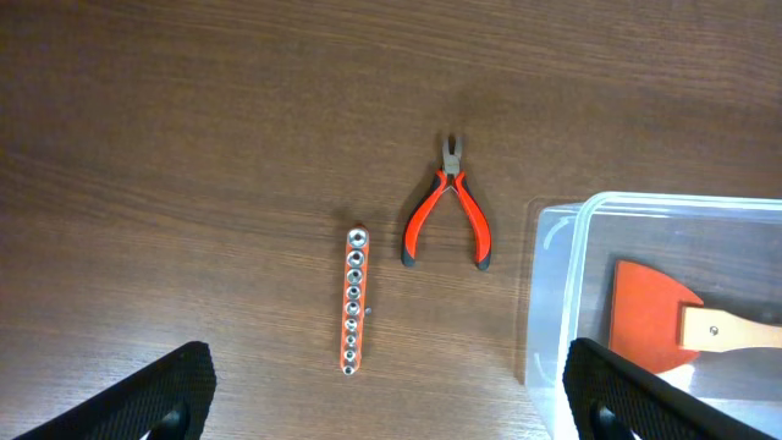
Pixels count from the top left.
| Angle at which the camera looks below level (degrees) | 88 |
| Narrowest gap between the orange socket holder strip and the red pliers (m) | 0.03 |
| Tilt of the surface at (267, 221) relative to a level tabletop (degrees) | 0 |
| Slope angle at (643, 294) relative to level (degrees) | 12 |
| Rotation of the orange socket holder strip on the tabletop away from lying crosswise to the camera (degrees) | 86 |
